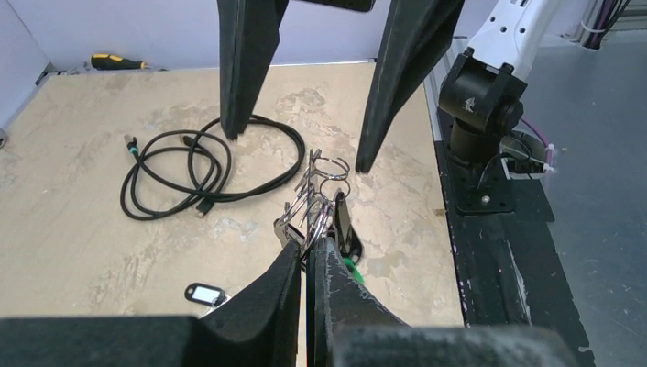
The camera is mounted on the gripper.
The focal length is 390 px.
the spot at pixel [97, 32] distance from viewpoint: 76.0cm
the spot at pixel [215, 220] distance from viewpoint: 51.2cm
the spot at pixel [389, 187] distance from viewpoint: 52.1cm
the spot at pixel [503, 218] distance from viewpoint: 46.6cm
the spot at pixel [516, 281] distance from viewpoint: 41.7cm
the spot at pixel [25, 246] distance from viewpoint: 51.3cm
